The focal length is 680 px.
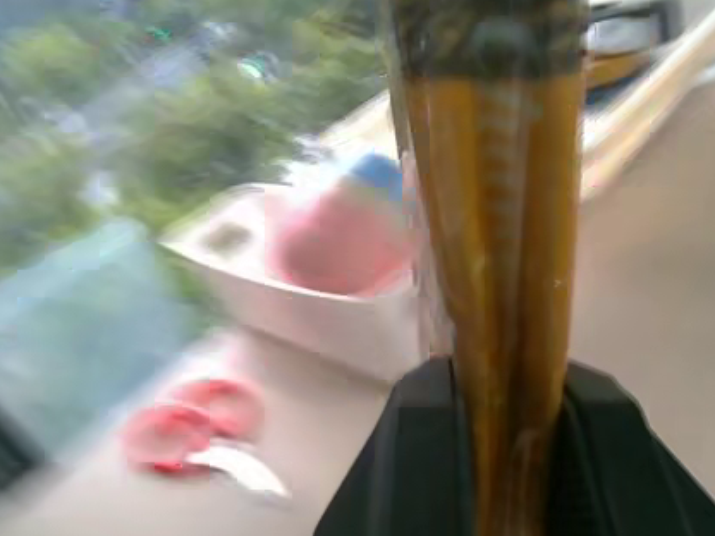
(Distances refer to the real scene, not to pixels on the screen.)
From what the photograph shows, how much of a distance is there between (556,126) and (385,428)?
0.119ft

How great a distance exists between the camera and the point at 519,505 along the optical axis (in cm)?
7.6

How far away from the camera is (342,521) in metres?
0.064

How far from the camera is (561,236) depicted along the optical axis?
0.071 meters

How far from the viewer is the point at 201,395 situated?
531mm

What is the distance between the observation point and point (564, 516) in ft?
0.228

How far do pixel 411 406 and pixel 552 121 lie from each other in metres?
0.033

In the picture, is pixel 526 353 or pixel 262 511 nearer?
pixel 526 353

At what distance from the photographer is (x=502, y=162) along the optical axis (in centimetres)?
6.9

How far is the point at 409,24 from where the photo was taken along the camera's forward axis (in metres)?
0.072

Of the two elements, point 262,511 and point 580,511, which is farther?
point 262,511

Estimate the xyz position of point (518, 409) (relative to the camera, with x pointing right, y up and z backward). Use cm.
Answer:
(1.8, -1.6, -7.5)

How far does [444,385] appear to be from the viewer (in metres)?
0.074

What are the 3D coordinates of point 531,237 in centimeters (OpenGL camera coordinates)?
(1.8, 0.3, -7.0)

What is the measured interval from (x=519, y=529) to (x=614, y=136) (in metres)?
0.500

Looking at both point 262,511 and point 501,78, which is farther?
point 262,511

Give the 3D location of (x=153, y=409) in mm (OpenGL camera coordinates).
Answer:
(-159, -112, -542)

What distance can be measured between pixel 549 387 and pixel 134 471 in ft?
1.570

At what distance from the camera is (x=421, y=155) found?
0.242 feet
